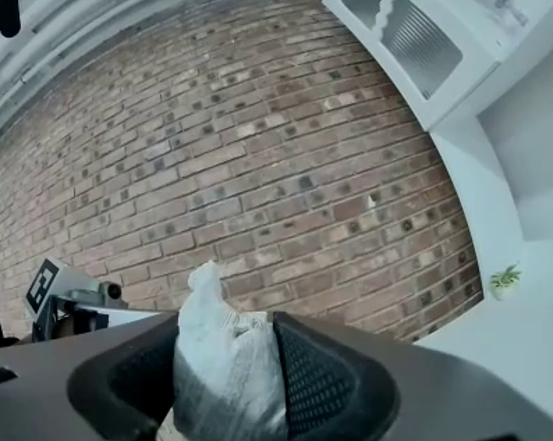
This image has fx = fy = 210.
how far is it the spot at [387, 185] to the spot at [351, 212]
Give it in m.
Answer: 0.154 meters
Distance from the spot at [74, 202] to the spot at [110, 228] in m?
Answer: 0.253 meters
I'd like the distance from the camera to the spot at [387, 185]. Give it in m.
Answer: 0.655 meters
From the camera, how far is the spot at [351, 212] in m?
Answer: 0.642 meters
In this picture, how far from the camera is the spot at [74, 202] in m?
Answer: 0.622 meters
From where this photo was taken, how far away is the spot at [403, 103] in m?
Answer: 0.697 meters
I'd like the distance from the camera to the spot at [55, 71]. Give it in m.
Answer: 0.711 meters
